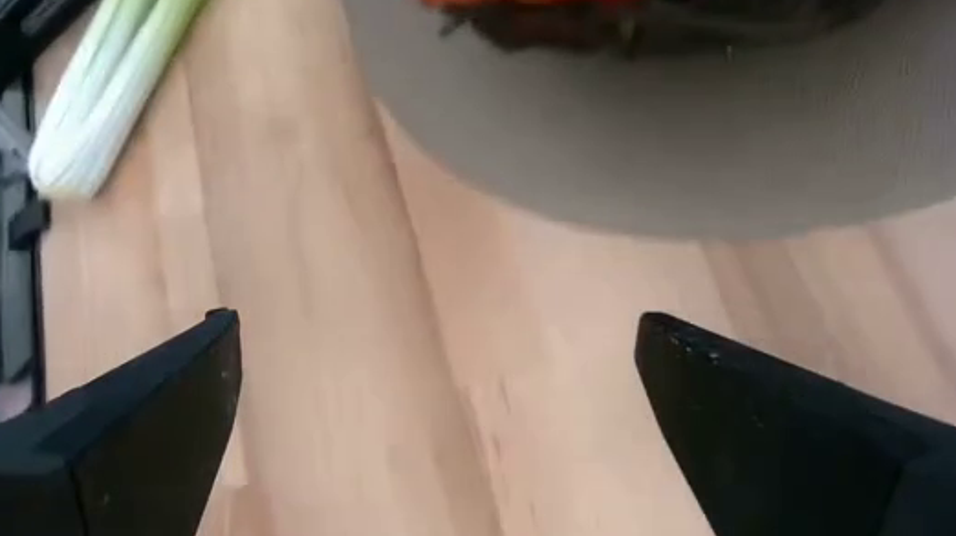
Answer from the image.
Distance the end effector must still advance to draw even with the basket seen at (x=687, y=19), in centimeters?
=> 5.2
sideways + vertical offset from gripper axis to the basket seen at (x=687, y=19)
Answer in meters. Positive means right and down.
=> [+0.059, -0.054]
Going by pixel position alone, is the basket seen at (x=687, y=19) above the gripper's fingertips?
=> yes
